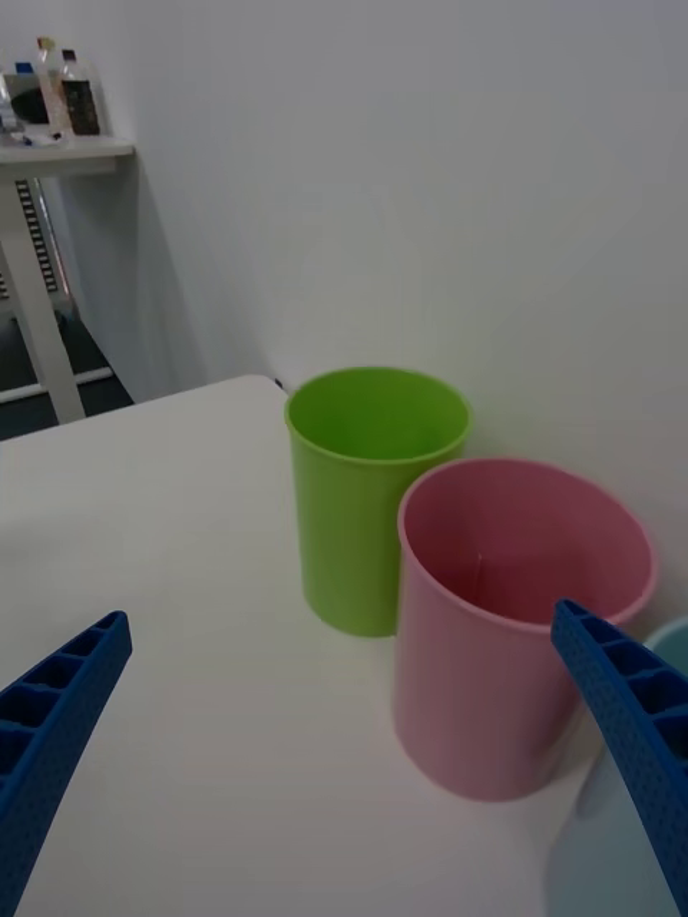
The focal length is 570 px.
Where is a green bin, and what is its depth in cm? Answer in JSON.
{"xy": [376, 493], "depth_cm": 44.9}
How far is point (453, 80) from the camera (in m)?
0.487
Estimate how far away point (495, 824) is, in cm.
42.4
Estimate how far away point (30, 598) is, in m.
0.603
